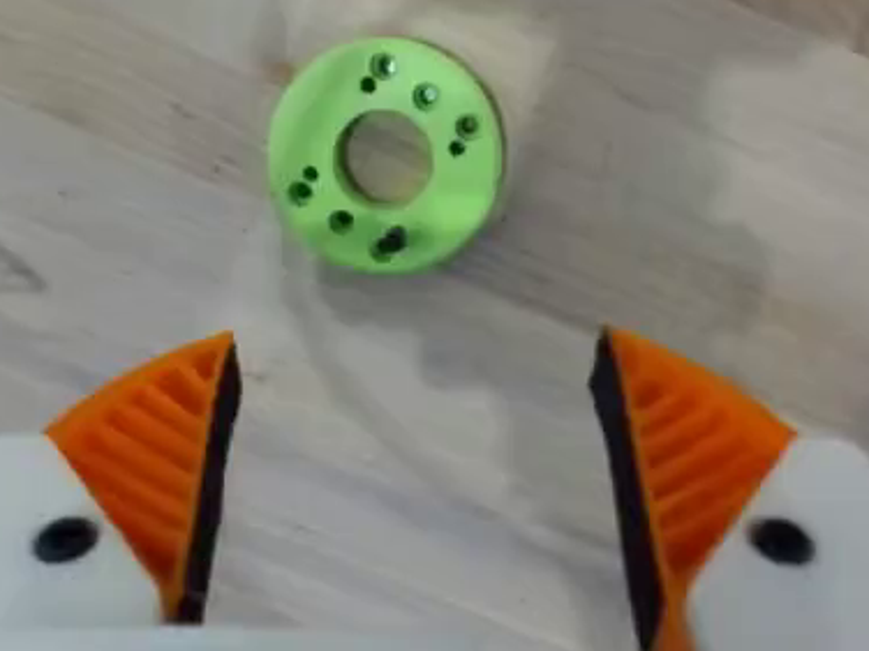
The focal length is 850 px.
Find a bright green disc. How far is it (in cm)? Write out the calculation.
Location: (382, 75)
Edges: (269, 154), (502, 154)
Size in the image = 502 − 269 = 233 px
Physical size ≈ 8.8 cm
Distance = focal length × physical size / size in the image = 850 × 8.8 / 233 = 32.1 cm
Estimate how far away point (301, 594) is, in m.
0.402
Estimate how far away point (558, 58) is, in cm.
32.2
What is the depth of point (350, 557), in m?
0.393
